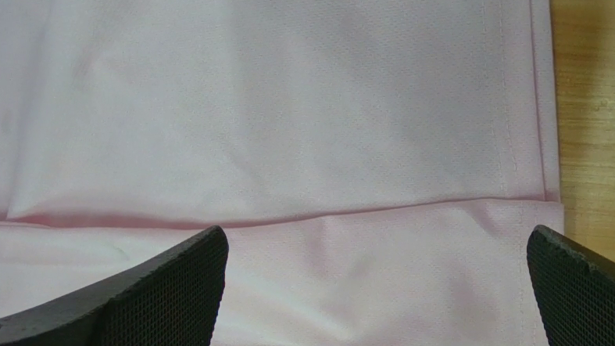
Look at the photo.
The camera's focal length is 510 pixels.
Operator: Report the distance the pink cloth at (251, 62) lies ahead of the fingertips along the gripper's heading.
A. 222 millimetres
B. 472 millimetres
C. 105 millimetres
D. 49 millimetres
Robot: C
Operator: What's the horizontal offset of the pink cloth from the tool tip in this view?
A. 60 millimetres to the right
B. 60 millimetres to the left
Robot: B
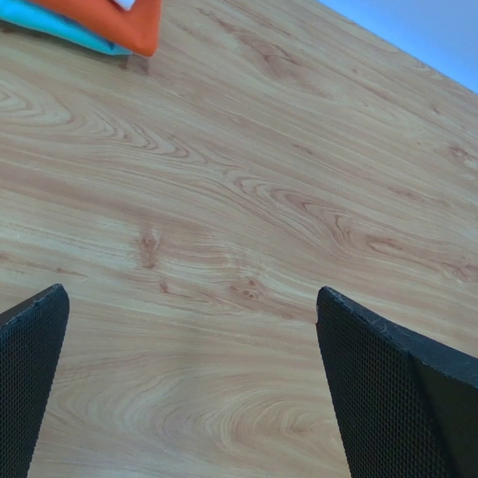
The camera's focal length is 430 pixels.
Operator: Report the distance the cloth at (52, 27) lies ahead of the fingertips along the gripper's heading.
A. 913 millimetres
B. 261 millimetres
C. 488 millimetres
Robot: B
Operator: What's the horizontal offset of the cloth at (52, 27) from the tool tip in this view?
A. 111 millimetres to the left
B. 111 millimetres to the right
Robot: A
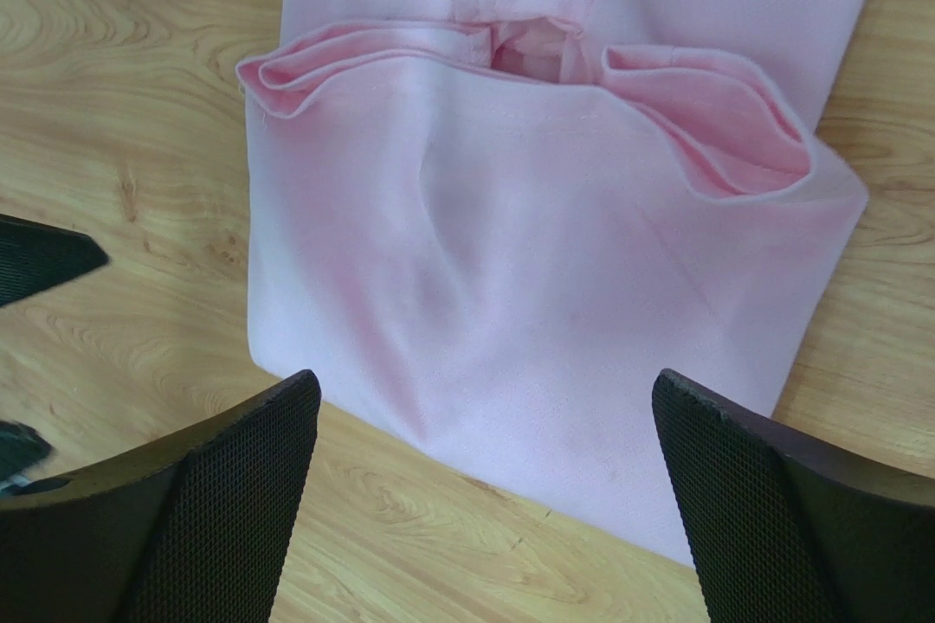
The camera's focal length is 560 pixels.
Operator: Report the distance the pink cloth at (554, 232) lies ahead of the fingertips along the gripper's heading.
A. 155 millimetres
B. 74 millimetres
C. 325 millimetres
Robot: B
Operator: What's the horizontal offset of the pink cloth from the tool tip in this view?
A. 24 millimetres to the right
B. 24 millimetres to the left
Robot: A
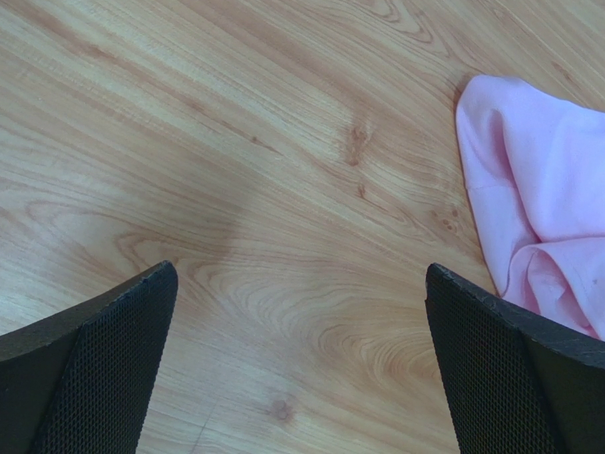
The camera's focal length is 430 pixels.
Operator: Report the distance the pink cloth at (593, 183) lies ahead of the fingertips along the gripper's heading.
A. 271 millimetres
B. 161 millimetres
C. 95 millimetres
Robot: B
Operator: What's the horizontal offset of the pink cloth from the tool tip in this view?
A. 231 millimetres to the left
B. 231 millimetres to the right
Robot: B
